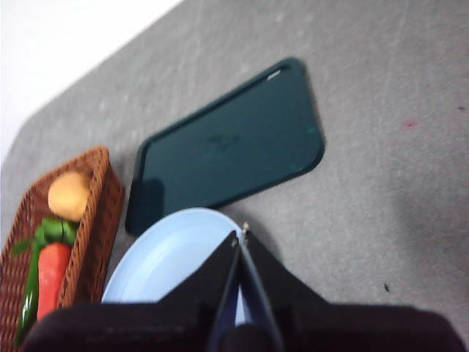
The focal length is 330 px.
TCP lateral offset to the yellow-brown potato:
left by 22 cm
left/right shift for the plate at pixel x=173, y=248:
left by 7 cm
jaw tips to the yellow-brown potato forward along the gripper's axis:
30 cm
the green pepper at pixel x=28, y=312 left/right from fingers:
left by 26 cm
